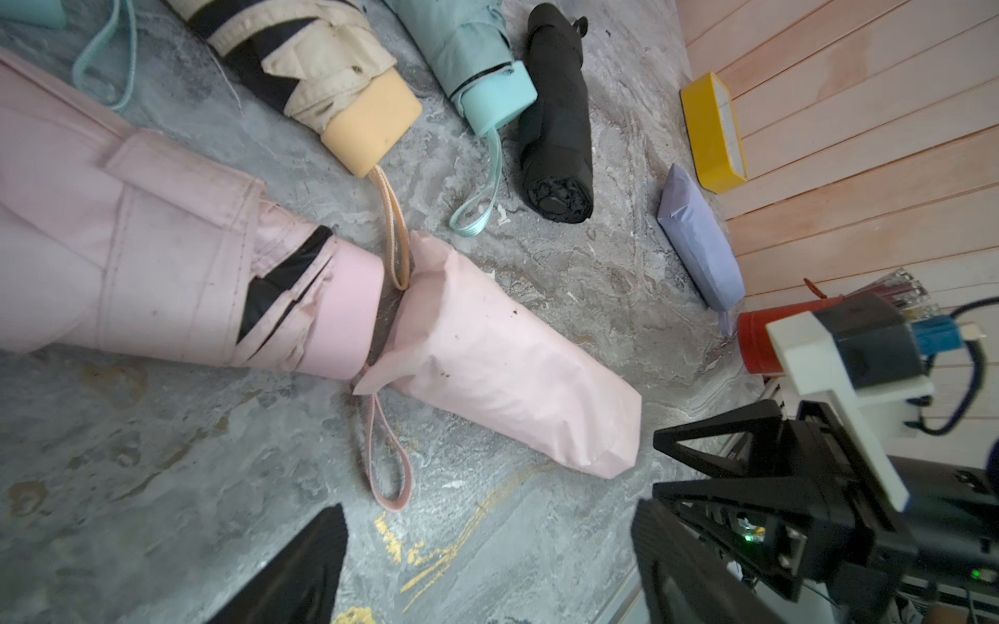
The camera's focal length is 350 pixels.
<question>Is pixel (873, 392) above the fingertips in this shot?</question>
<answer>Yes.</answer>
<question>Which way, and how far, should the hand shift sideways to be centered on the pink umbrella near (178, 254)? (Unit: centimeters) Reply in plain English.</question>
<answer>The off-center distance of the pink umbrella near (178, 254) from the gripper centerline is 8.7 centimeters to the left.</answer>
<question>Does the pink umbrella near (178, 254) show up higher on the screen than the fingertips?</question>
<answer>Yes.</answer>
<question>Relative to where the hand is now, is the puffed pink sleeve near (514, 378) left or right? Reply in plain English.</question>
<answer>To center on the puffed pink sleeve near (514, 378), the arm must translate right.</answer>
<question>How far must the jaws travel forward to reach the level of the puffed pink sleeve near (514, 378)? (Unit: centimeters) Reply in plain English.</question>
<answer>To be level with the puffed pink sleeve near (514, 378), the gripper must still advance 7.6 centimeters.</answer>
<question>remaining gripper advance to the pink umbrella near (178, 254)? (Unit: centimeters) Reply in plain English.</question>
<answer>The axial distance from the jaws to the pink umbrella near (178, 254) is 3.3 centimeters.</answer>
